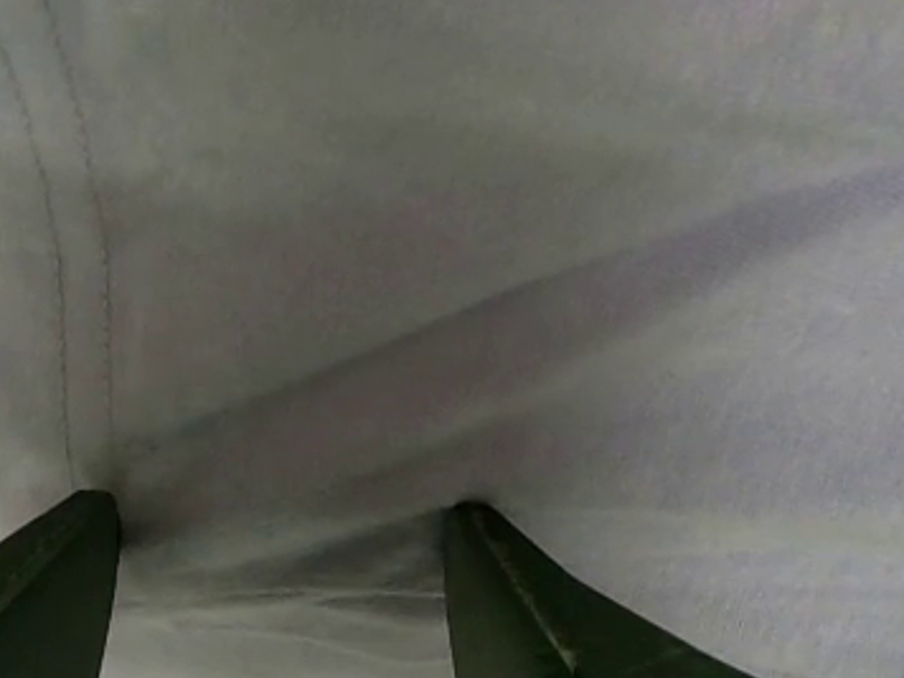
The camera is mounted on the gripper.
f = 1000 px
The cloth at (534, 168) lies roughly 0.064 metres from the fingertips.
